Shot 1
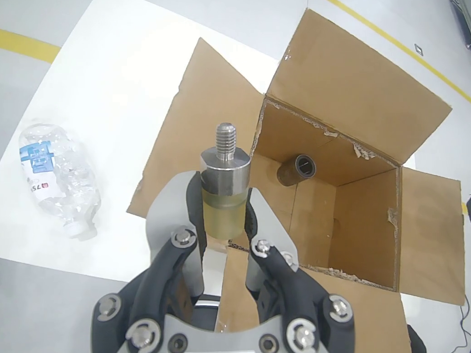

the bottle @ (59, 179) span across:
9.5cm
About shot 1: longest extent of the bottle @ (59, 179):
19.3cm
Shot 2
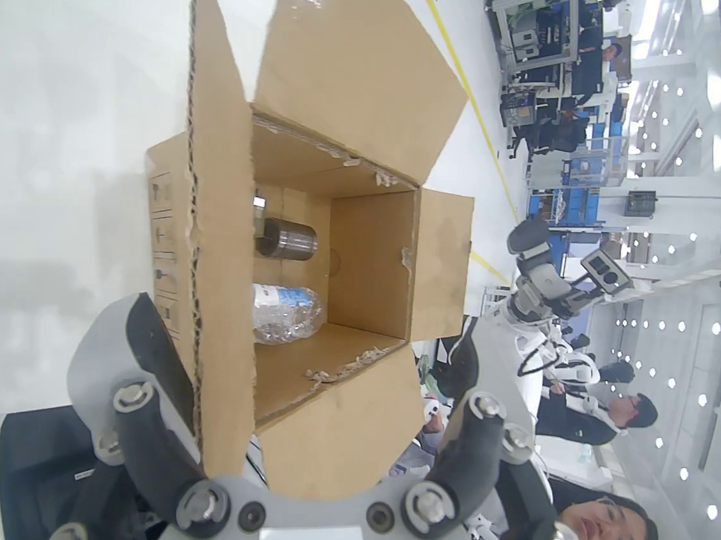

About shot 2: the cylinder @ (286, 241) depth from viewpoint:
39.4cm
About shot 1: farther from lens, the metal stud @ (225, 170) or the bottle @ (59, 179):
the bottle
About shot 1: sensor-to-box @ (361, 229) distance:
43.2cm
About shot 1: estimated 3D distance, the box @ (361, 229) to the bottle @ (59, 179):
54.4cm
